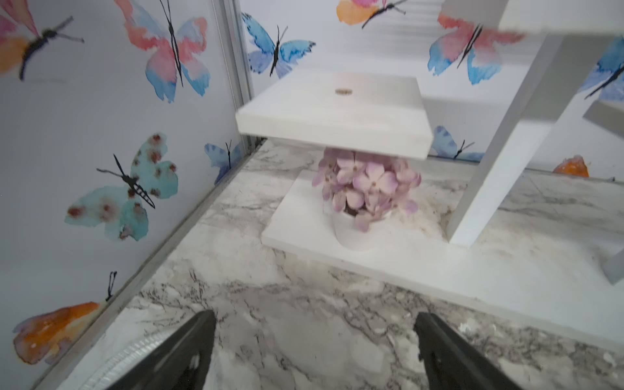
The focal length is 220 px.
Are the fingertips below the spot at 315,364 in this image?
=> No.
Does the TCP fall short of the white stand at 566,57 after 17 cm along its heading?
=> no
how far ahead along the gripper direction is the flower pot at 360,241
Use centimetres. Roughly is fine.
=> Roughly 13 cm.
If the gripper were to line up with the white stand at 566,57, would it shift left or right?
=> Right for the white stand at 566,57.
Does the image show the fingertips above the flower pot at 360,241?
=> No.
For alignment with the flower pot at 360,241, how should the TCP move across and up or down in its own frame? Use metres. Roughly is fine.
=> You'd move 0.05 m right and 0.06 m down.
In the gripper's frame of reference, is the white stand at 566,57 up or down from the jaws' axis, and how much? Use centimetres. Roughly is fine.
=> The gripper should go 10 cm up.
